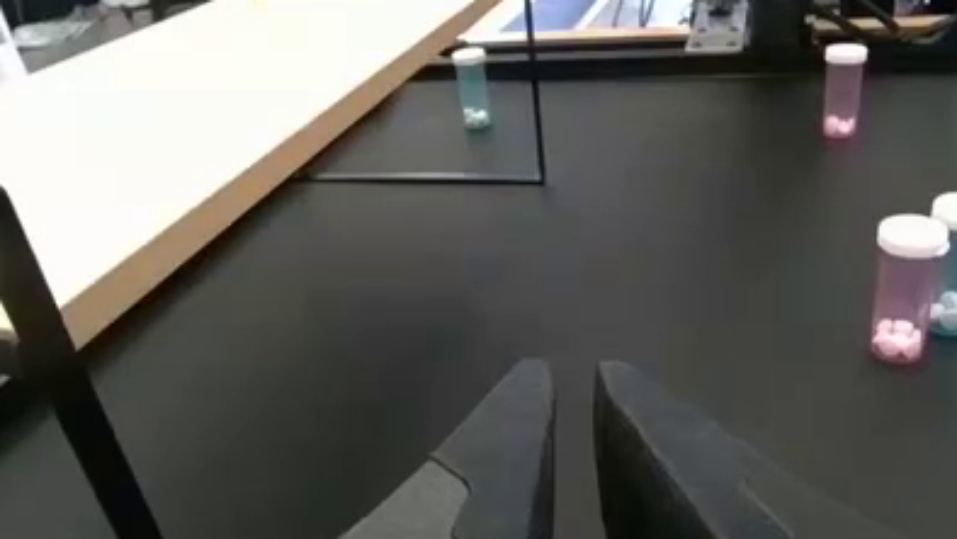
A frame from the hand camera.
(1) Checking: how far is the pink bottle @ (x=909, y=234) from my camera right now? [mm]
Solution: 325 millimeters
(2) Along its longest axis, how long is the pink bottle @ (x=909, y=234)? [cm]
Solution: 6.7 centimeters
